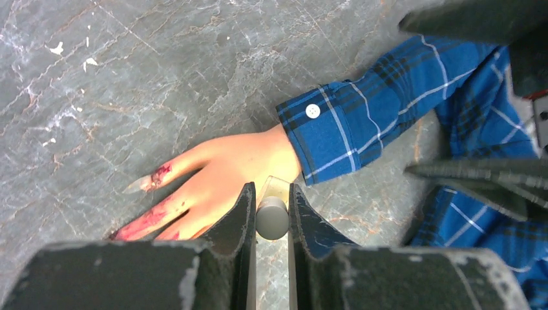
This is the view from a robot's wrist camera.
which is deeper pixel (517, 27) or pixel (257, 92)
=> pixel (257, 92)
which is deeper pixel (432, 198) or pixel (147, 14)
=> pixel (432, 198)
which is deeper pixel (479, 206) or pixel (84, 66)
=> pixel (479, 206)
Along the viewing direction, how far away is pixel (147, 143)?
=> 9.6 inches
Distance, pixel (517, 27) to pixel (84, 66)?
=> 12.2 inches
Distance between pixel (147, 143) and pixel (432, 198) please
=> 12.5 inches
